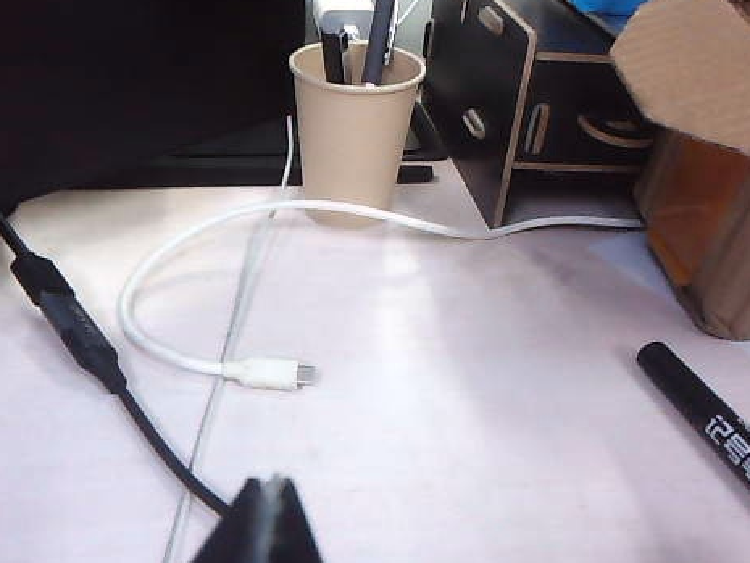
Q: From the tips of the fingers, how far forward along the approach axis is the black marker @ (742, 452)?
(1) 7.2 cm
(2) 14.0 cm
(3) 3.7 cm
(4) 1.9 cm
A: 2
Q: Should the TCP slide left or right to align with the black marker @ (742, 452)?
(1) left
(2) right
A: 2
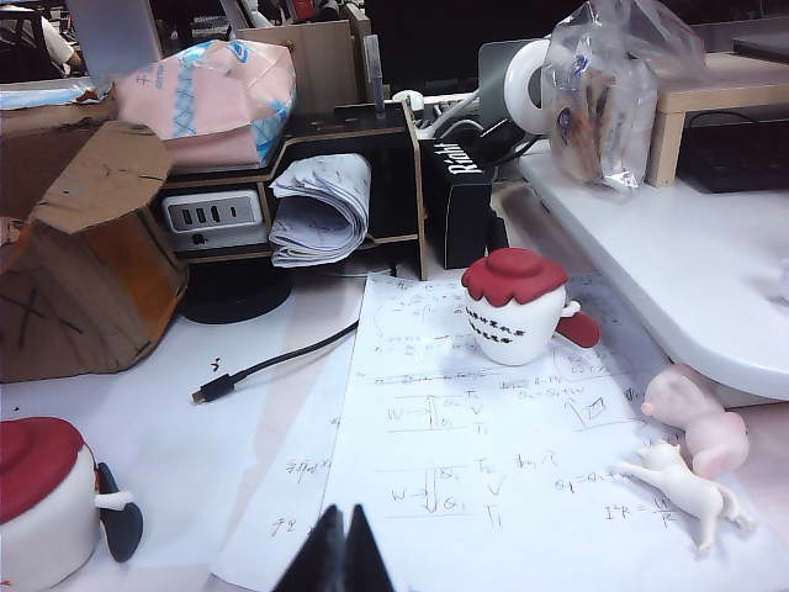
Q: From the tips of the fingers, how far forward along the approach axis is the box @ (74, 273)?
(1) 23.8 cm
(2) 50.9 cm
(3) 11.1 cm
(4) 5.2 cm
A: 1
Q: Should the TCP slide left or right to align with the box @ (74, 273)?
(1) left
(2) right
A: 1
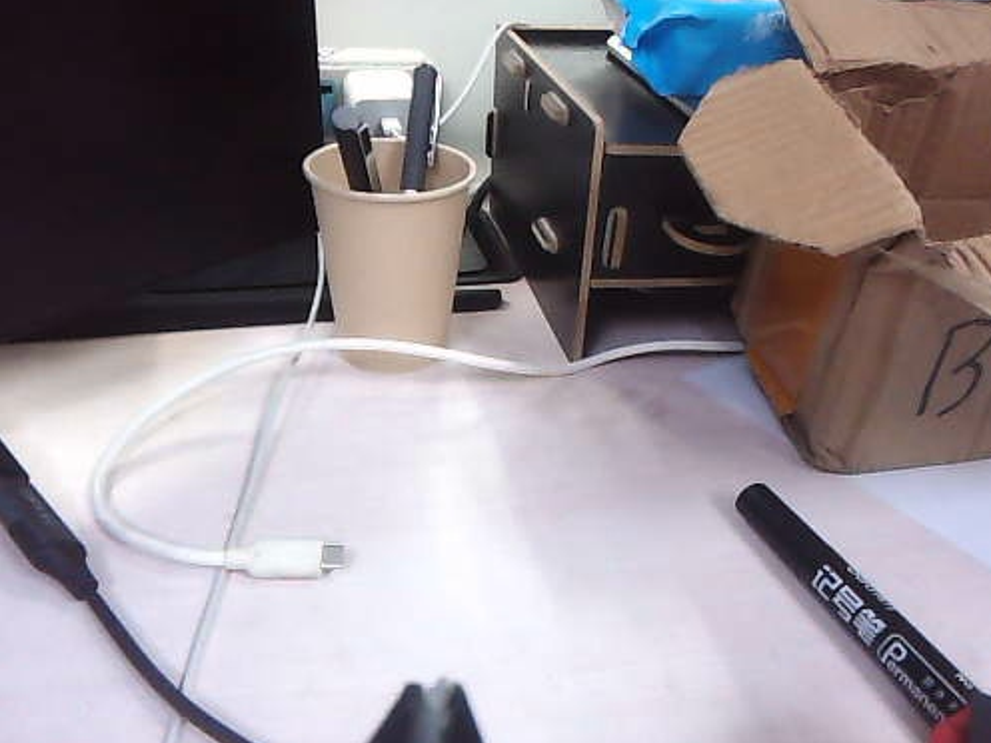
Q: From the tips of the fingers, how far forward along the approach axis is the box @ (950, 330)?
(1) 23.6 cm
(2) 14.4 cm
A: 1
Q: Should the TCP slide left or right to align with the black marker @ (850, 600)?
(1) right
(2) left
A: 1
